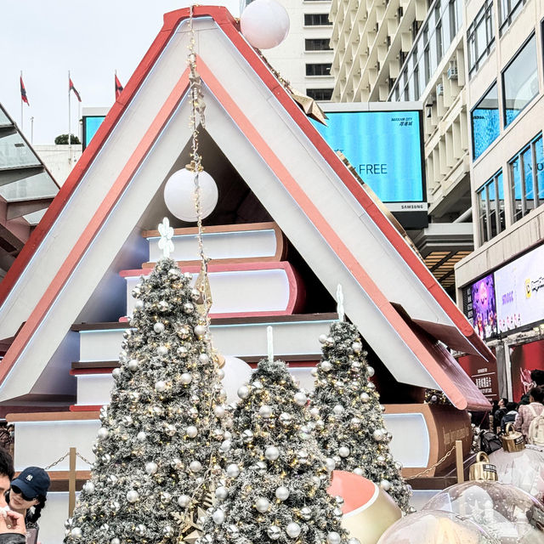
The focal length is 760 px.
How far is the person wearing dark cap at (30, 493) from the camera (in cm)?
431.2
